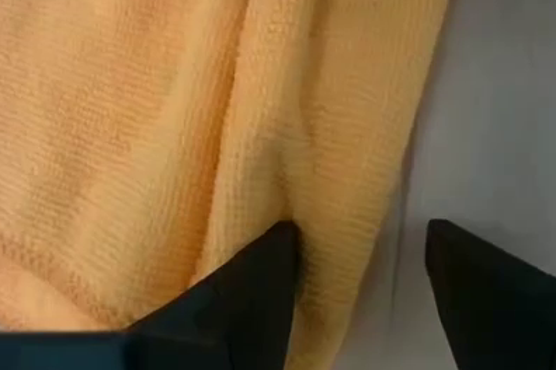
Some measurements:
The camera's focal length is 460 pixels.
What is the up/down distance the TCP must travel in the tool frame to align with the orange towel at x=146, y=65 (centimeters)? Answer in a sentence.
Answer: Offset is 3.9 centimetres up.
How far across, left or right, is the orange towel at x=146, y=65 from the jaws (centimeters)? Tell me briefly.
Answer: Approximately 5.4 centimetres to the left.
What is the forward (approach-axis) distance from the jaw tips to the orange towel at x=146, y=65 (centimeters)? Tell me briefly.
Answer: Estimated 2.1 centimetres.
